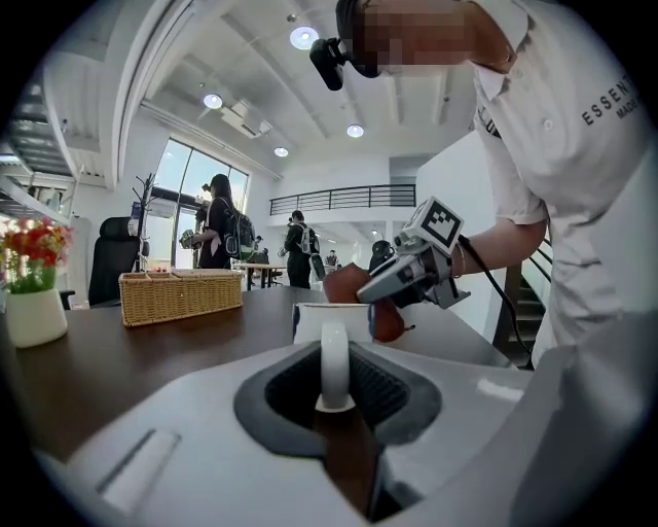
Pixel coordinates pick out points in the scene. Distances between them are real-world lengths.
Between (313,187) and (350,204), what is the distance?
5.236 ft

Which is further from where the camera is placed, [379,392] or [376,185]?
[376,185]

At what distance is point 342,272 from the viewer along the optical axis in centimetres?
24.9

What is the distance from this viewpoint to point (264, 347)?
226 millimetres

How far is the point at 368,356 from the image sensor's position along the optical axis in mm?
81

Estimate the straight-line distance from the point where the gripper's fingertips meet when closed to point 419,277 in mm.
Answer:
153

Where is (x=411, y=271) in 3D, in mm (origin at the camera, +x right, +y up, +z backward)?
(111, -9, -197)

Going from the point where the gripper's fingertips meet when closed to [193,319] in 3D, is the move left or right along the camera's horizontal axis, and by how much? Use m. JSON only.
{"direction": "left", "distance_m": 0.312}

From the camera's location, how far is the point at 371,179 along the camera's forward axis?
4.68m

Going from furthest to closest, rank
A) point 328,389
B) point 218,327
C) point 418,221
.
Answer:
point 218,327, point 418,221, point 328,389

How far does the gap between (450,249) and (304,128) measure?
6073 mm

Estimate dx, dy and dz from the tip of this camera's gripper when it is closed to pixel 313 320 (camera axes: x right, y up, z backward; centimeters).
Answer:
(-2.1, 1.2, -0.1)

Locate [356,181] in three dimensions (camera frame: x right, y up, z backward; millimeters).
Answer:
(880, 2840, -4848)

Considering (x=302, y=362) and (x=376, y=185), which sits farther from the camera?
(x=376, y=185)

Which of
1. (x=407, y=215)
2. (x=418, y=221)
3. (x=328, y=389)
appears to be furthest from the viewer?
(x=407, y=215)

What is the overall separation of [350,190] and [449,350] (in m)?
5.46

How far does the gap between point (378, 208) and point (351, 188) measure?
115.6 cm

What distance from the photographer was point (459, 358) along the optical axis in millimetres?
193

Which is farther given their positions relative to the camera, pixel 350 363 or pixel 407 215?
pixel 407 215

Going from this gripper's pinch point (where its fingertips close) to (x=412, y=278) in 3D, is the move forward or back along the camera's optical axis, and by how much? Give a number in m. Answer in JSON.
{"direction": "forward", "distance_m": 0.089}

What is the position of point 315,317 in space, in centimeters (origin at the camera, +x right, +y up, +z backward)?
(-1.1, -3.9, -11.1)

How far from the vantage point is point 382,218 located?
184.53 inches

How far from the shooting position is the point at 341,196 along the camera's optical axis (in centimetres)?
507.3

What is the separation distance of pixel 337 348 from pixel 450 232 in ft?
0.68

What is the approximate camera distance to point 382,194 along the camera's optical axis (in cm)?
462.7

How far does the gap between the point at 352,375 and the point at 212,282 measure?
0.40 metres

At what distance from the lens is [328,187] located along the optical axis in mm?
5186
